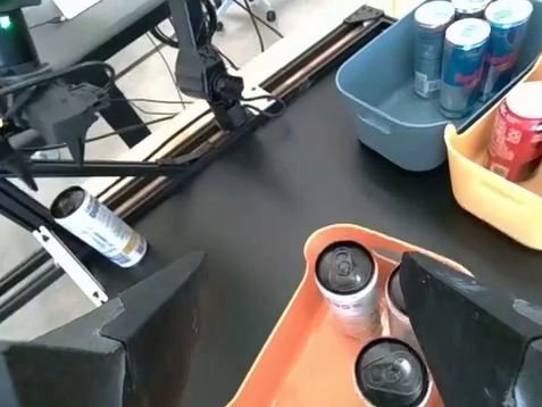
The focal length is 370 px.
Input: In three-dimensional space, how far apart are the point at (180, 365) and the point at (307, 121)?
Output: 24.7 inches
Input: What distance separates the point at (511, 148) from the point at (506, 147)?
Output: 0.3 inches
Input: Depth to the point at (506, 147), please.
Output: 17.4 inches
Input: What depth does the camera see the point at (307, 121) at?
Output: 26.6 inches
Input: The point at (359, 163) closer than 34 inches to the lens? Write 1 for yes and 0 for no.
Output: 1
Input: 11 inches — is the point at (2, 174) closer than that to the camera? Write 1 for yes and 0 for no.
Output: 0
